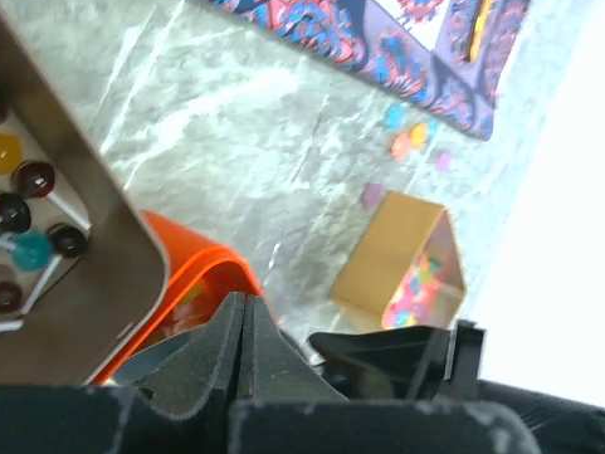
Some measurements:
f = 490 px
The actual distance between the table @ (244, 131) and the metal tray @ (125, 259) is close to 11.6cm.
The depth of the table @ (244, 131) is 27.2cm.
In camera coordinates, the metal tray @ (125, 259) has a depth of 18.2cm.
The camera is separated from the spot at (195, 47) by 22.9cm.
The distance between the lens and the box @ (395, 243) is 40.7cm.
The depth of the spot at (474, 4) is 45.2cm.
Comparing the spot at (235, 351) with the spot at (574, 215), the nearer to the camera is the spot at (235, 351).
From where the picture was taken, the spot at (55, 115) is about 14.3cm away.
